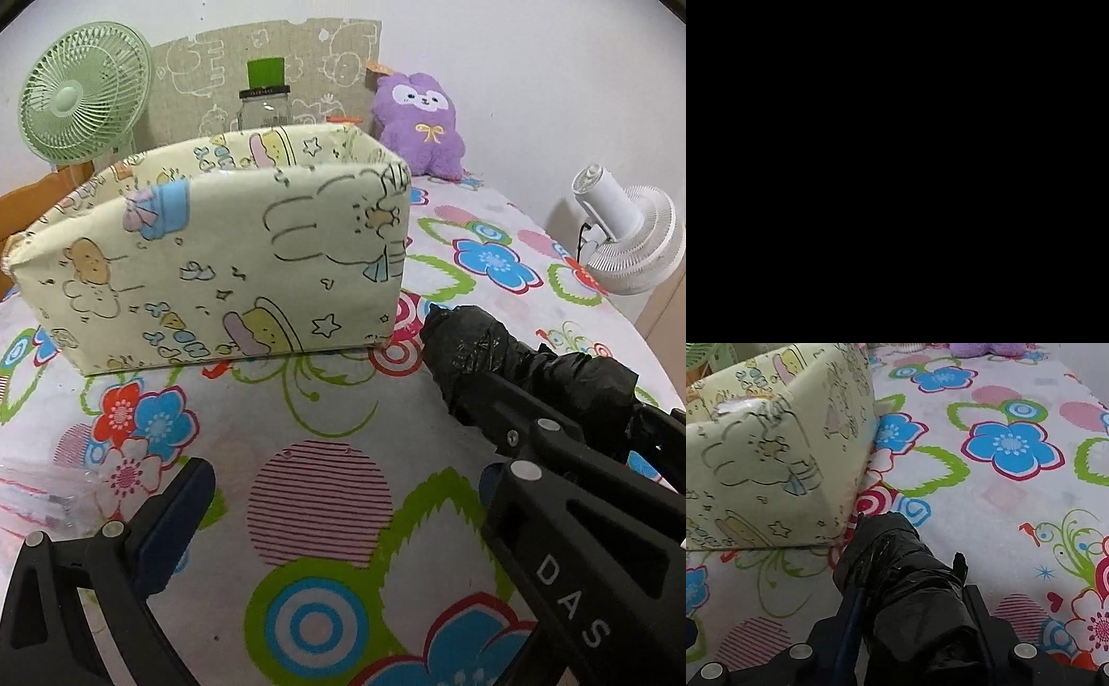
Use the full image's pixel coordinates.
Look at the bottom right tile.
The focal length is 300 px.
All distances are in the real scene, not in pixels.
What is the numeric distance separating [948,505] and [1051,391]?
213mm

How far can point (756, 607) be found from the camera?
6.33 inches

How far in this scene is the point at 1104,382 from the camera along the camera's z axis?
0.510m

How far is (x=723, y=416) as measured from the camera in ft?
0.391

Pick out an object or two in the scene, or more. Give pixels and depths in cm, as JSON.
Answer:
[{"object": "pale yellow cartoon-print fabric bin", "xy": [742, 475], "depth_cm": 14.0}]

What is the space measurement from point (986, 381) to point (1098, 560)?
261mm

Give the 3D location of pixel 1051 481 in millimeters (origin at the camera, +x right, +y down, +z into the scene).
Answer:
(105, -23, 187)

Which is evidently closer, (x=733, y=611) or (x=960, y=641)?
(x=960, y=641)

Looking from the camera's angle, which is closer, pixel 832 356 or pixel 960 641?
pixel 960 641

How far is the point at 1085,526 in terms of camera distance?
0.510ft

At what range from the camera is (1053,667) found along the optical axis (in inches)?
2.54

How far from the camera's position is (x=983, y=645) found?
0.256ft

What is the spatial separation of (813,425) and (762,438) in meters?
0.027

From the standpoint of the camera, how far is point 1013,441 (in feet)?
0.746

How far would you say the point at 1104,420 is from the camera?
23.3 centimetres

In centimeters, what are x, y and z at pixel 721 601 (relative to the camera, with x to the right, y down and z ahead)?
(-11.6, 5.6, 16.8)

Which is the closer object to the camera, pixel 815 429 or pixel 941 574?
pixel 941 574

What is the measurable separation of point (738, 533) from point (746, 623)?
0.187 feet
